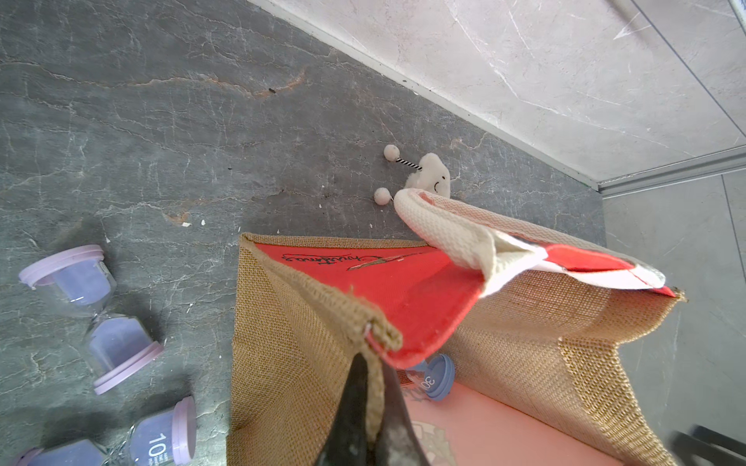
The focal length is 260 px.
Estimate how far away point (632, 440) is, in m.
0.153
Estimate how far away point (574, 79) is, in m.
0.402
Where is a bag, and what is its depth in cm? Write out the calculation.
Location: (529, 353)
Opposite edges: (235, 327), (655, 327)
Apparent size = 655 - 235 = 420 px
Physical size ~ 31.9 cm
Distance = focal length * physical size / apparent size = 260 * 31.9 / 420 = 19.7 cm
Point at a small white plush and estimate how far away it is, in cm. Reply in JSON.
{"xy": [431, 178], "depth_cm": 35.7}
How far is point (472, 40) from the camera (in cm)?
36.3
